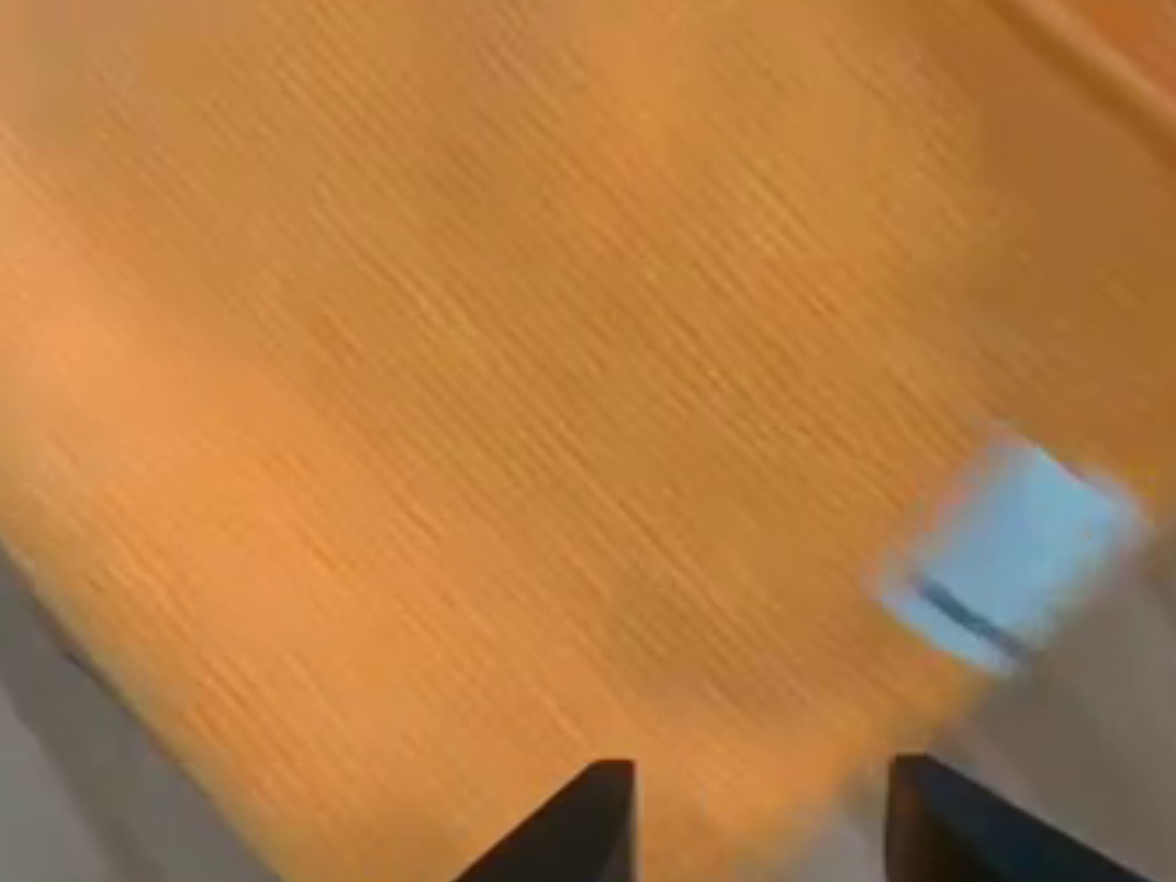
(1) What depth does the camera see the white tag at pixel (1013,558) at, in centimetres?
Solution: About 14.0cm.
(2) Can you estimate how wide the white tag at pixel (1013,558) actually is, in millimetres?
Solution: About 27mm.
